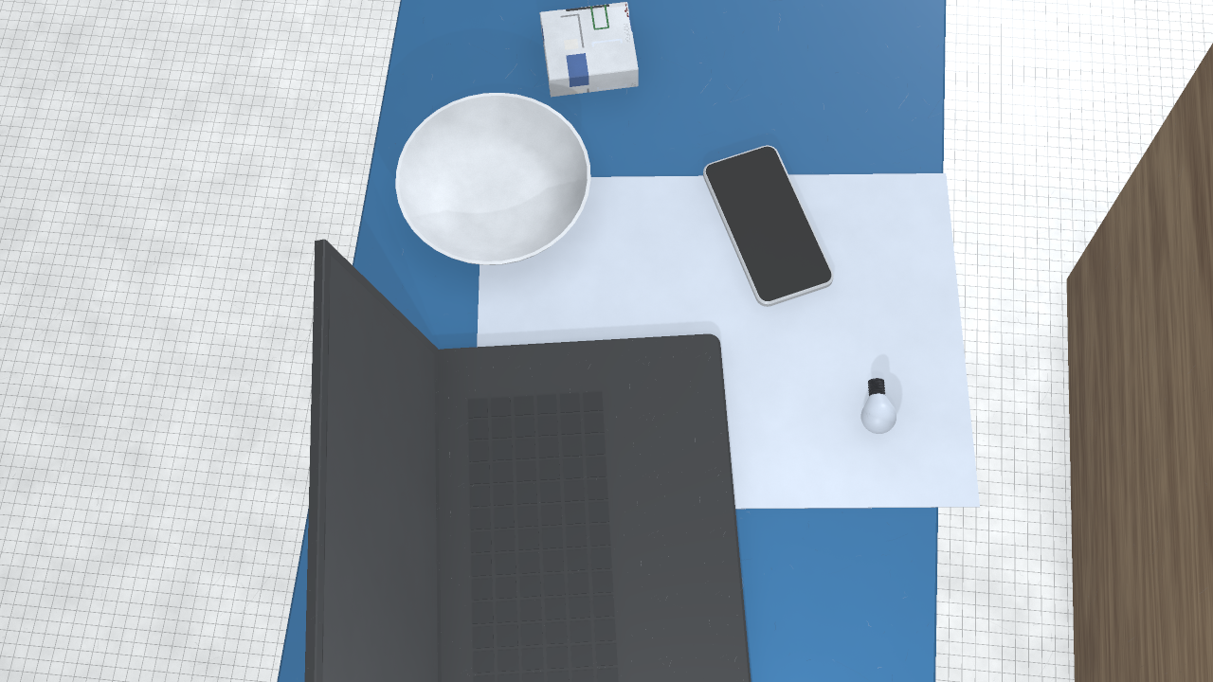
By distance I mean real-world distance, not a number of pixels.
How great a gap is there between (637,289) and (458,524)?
0.257m

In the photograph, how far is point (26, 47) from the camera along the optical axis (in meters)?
2.357

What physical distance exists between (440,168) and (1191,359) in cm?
82.8

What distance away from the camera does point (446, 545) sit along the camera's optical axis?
3.959 ft

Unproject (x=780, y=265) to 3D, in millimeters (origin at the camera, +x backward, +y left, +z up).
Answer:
(-1301, -149, 65)

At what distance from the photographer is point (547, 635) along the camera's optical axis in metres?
1.177

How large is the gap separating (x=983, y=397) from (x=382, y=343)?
118.1 centimetres

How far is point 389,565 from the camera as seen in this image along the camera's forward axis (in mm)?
1100

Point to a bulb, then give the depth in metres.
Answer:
[878,409], 1.227 metres

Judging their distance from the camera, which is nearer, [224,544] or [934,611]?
[934,611]

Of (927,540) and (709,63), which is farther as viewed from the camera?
(709,63)

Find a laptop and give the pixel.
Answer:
(515, 505)

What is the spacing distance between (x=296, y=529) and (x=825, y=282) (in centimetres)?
101.6

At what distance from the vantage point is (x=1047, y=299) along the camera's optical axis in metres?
2.161

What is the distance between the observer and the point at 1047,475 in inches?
81.08

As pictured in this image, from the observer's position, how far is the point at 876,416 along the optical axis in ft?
4.023

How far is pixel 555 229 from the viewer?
1.307m

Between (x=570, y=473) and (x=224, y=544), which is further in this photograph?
(x=224, y=544)

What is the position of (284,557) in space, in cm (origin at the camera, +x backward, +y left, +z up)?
(-203.4, 43.2, -29.1)
